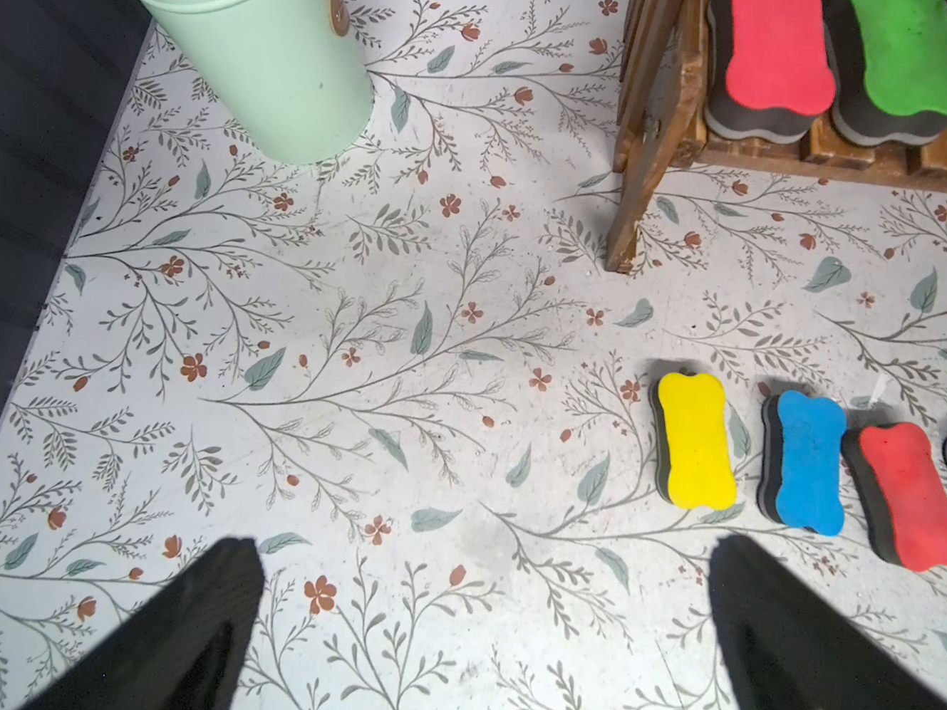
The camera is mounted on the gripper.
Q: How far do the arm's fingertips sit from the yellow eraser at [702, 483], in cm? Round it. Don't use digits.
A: twenty-two centimetres
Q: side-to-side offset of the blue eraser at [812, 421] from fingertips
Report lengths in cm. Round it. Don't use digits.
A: right by twenty centimetres
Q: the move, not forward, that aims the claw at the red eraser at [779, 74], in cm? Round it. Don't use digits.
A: right by eleven centimetres, up by seven centimetres
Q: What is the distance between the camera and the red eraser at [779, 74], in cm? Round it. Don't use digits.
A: seventeen centimetres
